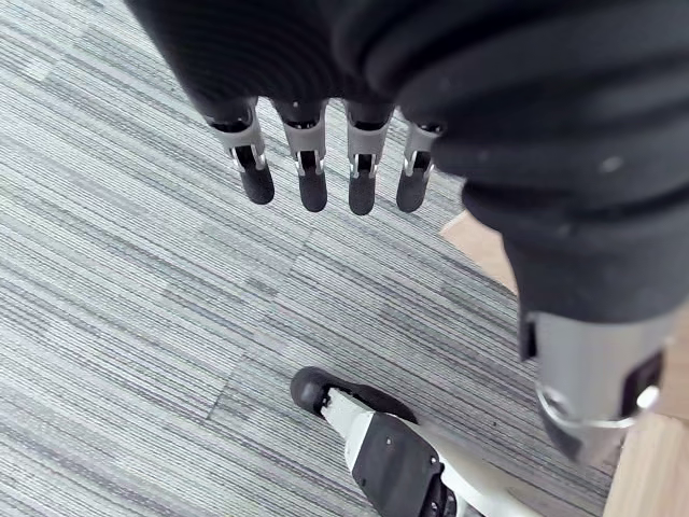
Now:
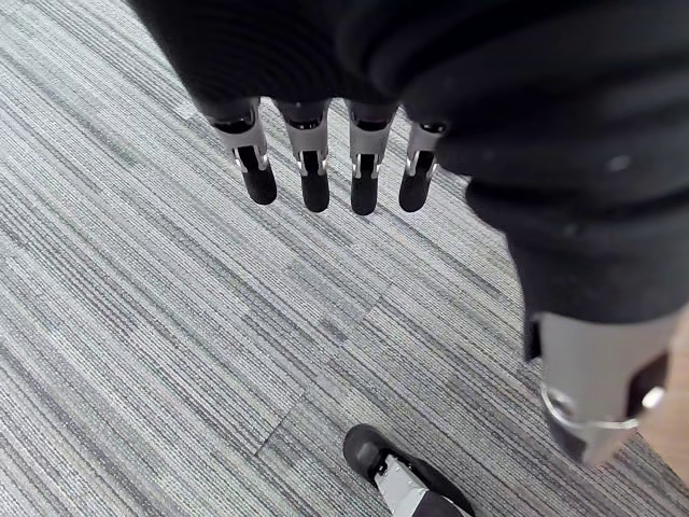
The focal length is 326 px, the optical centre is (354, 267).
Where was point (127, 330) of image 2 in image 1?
[41, 330]
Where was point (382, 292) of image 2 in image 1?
[305, 239]
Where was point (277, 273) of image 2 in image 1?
[189, 240]
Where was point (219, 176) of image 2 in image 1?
[96, 142]
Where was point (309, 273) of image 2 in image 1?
[224, 233]
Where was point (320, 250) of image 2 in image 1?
[230, 207]
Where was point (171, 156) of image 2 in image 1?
[34, 129]
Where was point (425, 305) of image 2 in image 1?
[349, 244]
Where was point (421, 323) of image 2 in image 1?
[348, 263]
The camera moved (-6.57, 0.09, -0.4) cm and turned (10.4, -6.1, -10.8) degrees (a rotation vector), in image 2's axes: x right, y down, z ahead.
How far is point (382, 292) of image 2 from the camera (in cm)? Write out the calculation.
Same point in image 1: (305, 239)
Lens distortion: small
Without the rotation = (305, 239) rotated by (-10.4, 6.1, 10.8) degrees = (340, 293)
Parallax in x = 340 - 382 = -42 px
Pixels from centre = 340 - 354 = -14 px
Depth = (focal length × move right - pixels from centre × move ahead) / parallax = (326 × (-6.57) - (-14) × (-0.4)) / (-42) = (-2141.82 - 5.6) / (-42) = -2147.42 / (-42) = 51.1 cm
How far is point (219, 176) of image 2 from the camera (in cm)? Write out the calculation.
Same point in image 1: (96, 142)
Lens distortion: small
Without the rotation = (96, 142) rotated by (-10.4, 6.1, 10.8) degrees = (179, 175)
Parallax in x = 179 - 219 = -40 px
Pixels from centre = 179 - 354 = -175 px
Depth = (focal length × move right - pixels from centre × move ahead) / parallax = (326 × (-6.57) - (-175) × (-0.4)) / (-40) = (-2141.82 - 70) / (-40) = -2211.82 / (-40) = 55.3 cm
